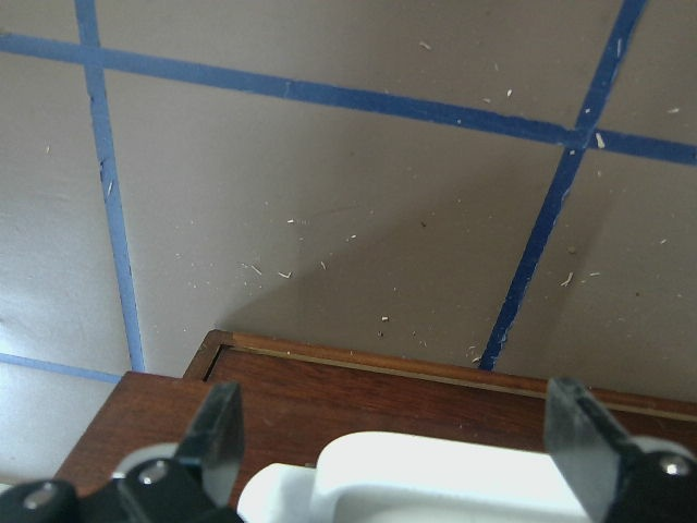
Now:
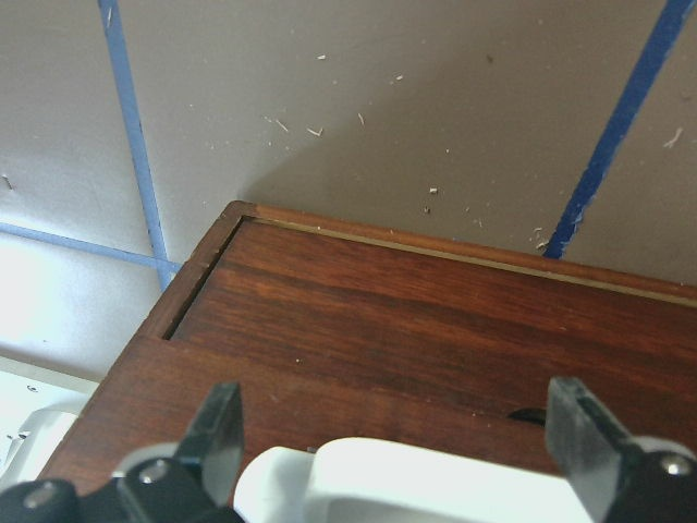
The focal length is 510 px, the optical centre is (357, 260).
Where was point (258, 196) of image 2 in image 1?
[234, 326]
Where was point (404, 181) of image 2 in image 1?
[360, 312]
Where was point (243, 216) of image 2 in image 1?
[221, 345]
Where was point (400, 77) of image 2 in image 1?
[354, 236]
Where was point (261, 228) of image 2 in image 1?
[238, 355]
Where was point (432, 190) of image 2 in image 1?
[384, 318]
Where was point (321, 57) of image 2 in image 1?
[290, 221]
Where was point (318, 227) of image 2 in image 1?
[288, 352]
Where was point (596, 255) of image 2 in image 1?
[521, 366]
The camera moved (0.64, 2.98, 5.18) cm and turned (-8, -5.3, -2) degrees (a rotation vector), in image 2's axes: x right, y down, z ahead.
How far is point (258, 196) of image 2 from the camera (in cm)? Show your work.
Match in image 1: (234, 326)
Lens distortion: small
With the camera's turn undone = (234, 326) rotated by (8, 5.3, 2) degrees = (283, 250)
Disparity in y = 250 - 196 = 54 px
Pixels from centre = 250 - 260 = -10 px
Depth = (focal length * move down - pixels from centre * move ahead) / disparity = (510 * 2.98 - (-10) * 5.18) / 54 = (1519.8 - (-51.8)) / 54 = 1571.6 / 54 = 29.1 cm
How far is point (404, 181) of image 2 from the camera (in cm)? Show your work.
Match in image 1: (360, 312)
Lens distortion: small
With the camera's turn undone = (360, 312) rotated by (8, 5.3, 2) degrees = (407, 242)
Disparity in y = 242 - 181 = 61 px
Pixels from centre = 242 - 260 = -18 px
Depth = (focal length * move down - pixels from centre * move ahead) / disparity = (510 * 2.98 - (-18) * 5.18) / 61 = (1519.8 - (-93.24)) / 61 = 1613.04 / 61 = 26.4 cm
